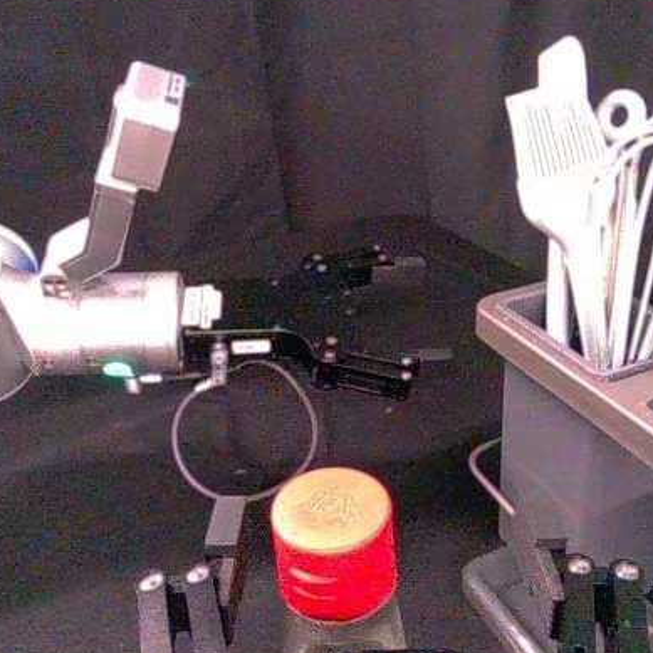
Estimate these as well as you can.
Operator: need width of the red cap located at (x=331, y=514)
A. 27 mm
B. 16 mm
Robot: A
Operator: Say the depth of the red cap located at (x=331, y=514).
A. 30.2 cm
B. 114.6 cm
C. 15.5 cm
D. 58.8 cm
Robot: C
